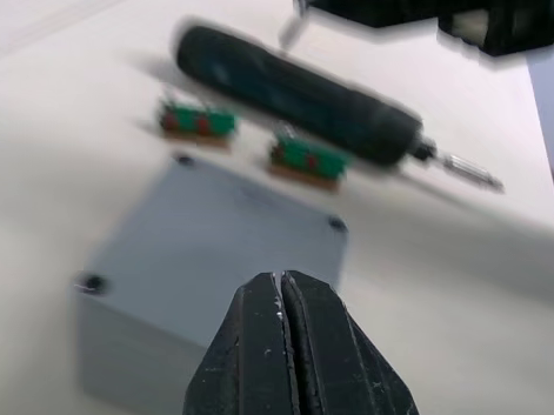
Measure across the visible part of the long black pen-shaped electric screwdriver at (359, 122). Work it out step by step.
Actual size ≈ 25.6 cm
Edges: (178, 44), (502, 184)
Size in the image = √((502 - 178)² + (184 - 44)²) = 353 px
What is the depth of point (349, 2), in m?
0.162
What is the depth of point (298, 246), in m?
0.163
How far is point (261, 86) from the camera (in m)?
0.301
